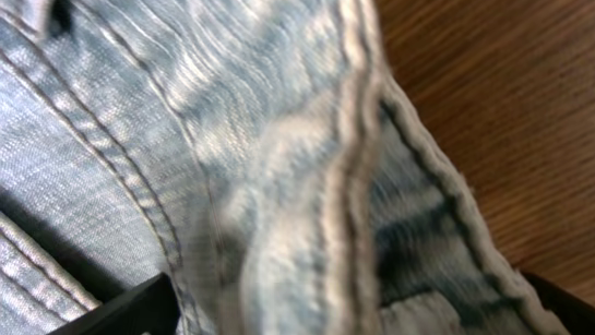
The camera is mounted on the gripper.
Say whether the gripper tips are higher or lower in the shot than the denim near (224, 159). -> lower
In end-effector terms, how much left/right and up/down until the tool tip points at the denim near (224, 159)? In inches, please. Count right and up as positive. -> (-1.3, +1.3)
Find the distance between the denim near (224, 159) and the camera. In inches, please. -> 3.7
